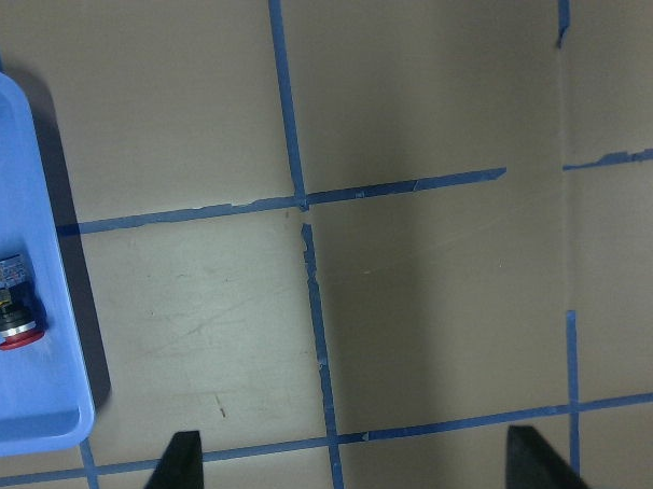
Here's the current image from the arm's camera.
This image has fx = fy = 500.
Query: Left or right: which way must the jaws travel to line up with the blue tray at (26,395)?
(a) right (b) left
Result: (b) left
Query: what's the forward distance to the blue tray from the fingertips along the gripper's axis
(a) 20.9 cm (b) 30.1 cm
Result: (b) 30.1 cm
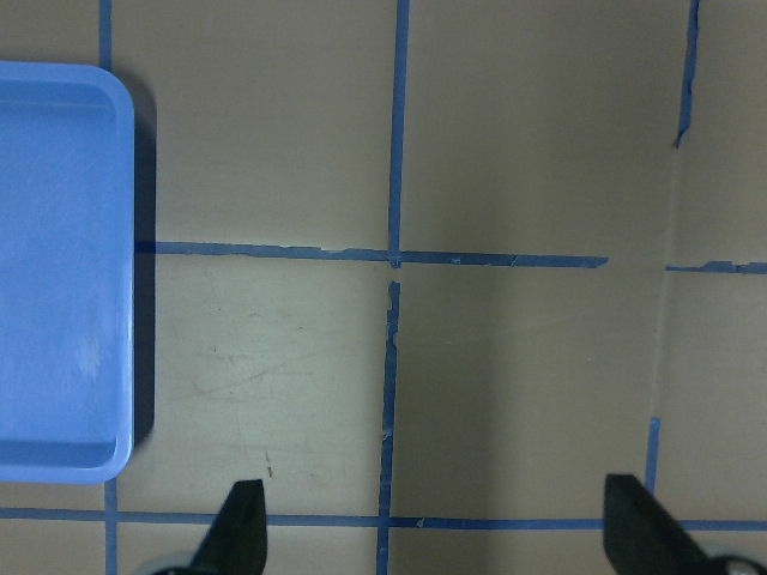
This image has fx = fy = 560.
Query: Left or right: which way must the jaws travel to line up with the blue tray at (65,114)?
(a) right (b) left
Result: (b) left
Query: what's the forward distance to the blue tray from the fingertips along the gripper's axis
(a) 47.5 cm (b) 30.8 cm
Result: (b) 30.8 cm
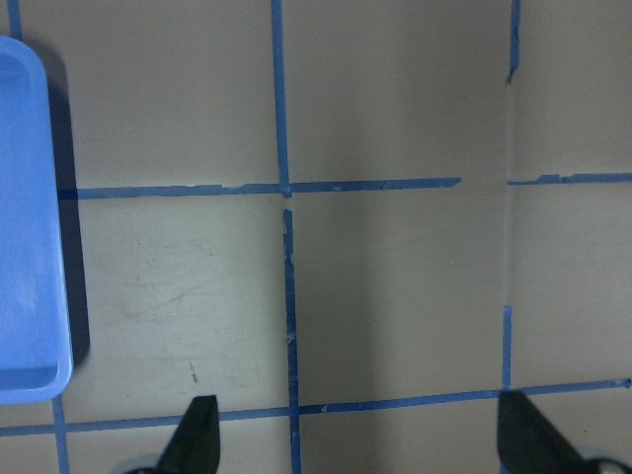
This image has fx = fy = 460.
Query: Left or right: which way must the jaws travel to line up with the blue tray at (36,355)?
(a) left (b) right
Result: (a) left
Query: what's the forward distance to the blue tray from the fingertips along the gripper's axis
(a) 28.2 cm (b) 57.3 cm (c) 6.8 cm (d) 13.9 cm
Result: (a) 28.2 cm
